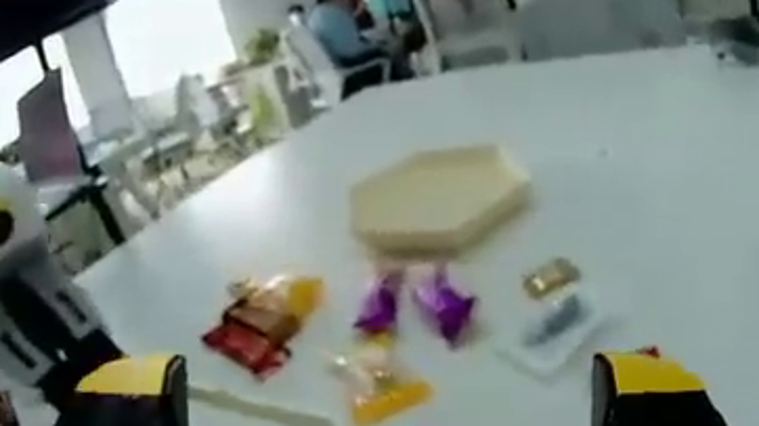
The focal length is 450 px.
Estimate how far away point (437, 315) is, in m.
0.311
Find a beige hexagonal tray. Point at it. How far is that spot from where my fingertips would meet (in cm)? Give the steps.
Where the fingertips would meet: at (429, 333), depth ≈ 12.8 cm
Beige hexagonal tray: at (432, 204), depth ≈ 50.6 cm
Ahead = object depth - fingertip depth = 50.6 - 12.8 = 37.8 cm
Right of the fingertips ≈ 3.5 cm
Down from the fingertips ≈ 0.5 cm
Straight-line distance = √(ahead² + right² + down²) = √(37.8² + 3.5² + 0.5²) = 38.0 cm
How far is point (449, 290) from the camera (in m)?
0.325
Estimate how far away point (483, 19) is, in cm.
217.3
